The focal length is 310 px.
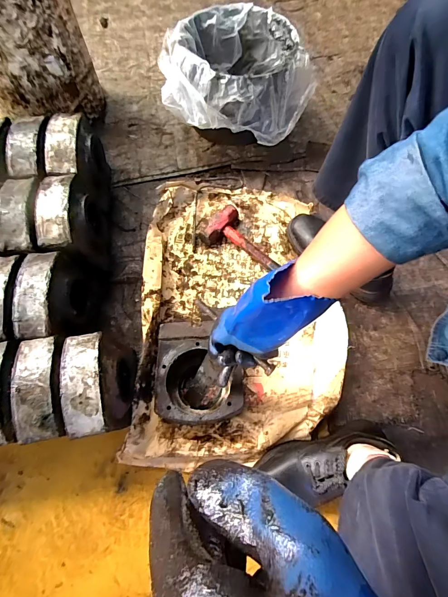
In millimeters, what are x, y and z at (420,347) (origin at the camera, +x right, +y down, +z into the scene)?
(421, 104, 658)

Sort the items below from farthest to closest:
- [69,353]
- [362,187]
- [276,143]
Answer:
[276,143] > [69,353] > [362,187]

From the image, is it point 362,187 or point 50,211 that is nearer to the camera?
point 362,187

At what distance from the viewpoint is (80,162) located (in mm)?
618

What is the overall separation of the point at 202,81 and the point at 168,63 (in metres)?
0.09

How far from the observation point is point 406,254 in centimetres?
29.0

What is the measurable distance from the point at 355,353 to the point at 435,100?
0.47 m

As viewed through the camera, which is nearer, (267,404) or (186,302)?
(267,404)

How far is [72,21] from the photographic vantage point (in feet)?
2.16

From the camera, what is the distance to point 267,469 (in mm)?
538

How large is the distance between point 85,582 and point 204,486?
22.65 inches

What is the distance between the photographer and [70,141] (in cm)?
60.2

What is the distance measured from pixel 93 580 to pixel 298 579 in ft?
2.00

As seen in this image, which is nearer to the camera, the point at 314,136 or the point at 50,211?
the point at 50,211

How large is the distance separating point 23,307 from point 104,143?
1.727ft

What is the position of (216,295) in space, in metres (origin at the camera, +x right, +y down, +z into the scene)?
(-0.016, -0.007, 0.687)

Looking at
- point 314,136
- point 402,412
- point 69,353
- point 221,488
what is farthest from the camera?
point 314,136

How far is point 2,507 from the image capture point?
0.55 meters

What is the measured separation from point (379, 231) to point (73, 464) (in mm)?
635

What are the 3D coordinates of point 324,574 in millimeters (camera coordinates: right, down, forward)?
(37, 101, 113)

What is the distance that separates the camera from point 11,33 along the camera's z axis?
22.93 inches

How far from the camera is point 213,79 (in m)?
0.65

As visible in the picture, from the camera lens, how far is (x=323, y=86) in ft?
2.82
